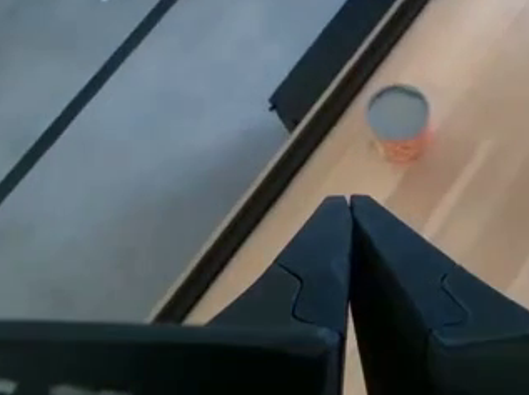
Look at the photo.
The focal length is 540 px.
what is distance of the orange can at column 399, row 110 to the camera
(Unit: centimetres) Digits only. 54.5
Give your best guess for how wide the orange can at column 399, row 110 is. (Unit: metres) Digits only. 0.059
